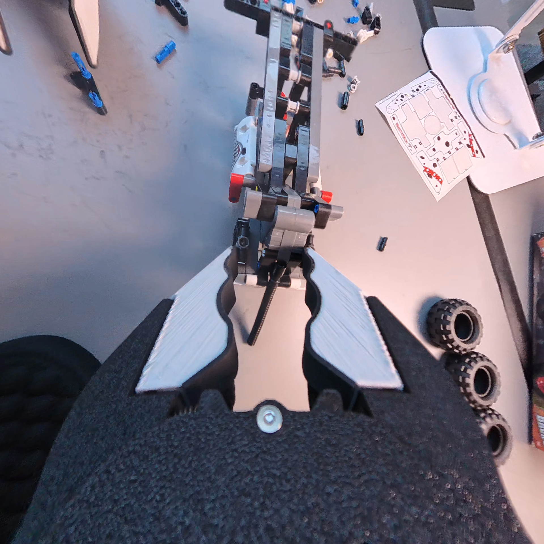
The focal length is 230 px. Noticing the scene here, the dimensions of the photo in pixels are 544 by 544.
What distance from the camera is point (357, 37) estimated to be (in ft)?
0.865

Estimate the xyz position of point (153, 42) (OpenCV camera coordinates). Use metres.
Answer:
(-0.106, -0.205, 0.204)

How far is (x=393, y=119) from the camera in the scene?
10.38 inches

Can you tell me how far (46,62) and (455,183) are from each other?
42.0 centimetres

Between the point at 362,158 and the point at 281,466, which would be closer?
the point at 281,466

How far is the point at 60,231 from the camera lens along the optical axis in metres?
0.171

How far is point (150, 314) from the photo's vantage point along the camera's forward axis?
3.35 inches

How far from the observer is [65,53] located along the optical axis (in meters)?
0.184

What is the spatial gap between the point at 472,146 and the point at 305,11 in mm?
254

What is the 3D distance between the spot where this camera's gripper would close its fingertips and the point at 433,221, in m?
0.226

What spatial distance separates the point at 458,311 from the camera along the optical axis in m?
0.229

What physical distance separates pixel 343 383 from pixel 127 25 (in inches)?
12.46

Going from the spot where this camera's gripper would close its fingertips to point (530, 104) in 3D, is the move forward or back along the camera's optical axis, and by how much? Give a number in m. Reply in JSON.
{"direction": "forward", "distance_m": 0.179}

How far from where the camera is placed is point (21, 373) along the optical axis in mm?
142

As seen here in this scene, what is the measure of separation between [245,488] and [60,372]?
172mm

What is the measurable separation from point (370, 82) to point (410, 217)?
0.536 ft

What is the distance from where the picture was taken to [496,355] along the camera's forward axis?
0.271m

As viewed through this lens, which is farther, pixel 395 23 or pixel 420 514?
pixel 395 23

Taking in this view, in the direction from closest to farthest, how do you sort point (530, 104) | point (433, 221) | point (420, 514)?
point (420, 514) < point (433, 221) < point (530, 104)

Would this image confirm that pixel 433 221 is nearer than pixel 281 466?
No

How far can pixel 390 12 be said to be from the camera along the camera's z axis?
282 millimetres

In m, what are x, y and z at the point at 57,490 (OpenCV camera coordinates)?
(-0.042, 0.042, 0.044)

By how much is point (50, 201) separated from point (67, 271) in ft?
0.179

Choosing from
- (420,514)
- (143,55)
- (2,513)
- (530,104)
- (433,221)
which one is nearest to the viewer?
(420,514)

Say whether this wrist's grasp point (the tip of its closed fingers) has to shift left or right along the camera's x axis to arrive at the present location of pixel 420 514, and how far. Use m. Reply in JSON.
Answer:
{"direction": "right", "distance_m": 0.025}

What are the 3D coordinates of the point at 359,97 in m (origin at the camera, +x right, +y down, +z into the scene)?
(0.098, -0.196, 0.257)

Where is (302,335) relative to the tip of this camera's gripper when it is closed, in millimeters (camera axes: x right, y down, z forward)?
(28, 73, 60)
